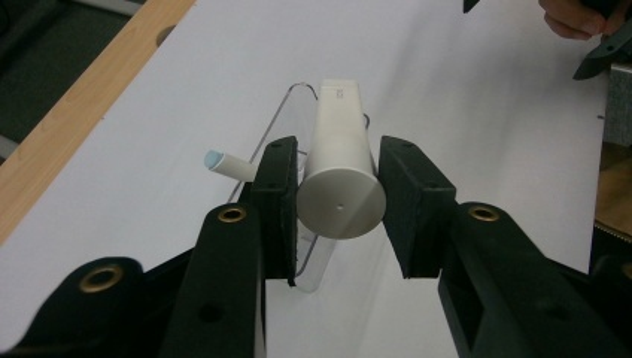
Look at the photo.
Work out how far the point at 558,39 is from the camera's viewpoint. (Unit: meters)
Depth: 0.357 m.
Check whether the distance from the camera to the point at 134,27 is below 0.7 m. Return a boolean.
true
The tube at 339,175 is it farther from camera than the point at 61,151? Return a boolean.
false
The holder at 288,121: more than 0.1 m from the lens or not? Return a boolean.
true
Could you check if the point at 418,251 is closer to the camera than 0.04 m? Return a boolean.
false
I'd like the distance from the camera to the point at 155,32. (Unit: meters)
Roughly 0.443 m from the viewpoint.
